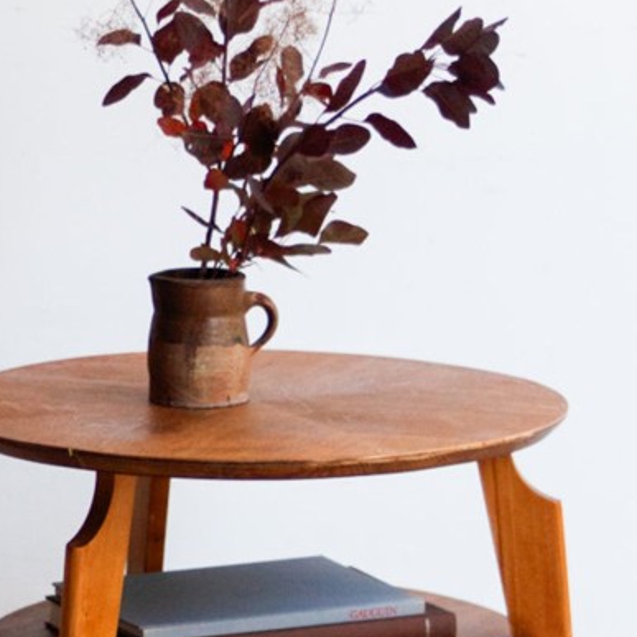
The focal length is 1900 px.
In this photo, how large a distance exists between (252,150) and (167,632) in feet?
1.78

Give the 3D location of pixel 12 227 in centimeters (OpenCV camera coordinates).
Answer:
(-45, -13, 278)

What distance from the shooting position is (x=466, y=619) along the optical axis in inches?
92.3

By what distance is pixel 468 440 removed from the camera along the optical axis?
2007 millimetres

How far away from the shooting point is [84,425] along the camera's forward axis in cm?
206

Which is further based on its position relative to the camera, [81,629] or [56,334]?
[56,334]

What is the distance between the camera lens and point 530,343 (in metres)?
2.84

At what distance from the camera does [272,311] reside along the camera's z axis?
222 cm

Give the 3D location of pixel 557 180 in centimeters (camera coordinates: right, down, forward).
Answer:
(35, -20, 281)

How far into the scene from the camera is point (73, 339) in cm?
280

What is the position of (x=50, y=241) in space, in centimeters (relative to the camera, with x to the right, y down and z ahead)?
(-39, -11, 278)

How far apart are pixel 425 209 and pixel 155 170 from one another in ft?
1.31

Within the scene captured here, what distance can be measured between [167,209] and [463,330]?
47 cm

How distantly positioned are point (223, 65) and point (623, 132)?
2.64 ft

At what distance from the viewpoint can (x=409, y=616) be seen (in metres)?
2.21

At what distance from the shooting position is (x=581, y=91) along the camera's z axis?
110 inches

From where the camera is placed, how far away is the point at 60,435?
2005 mm

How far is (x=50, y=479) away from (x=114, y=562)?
81 cm

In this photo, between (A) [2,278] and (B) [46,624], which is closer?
(B) [46,624]

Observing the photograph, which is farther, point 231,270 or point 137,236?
point 137,236

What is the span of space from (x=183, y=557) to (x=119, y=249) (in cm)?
47
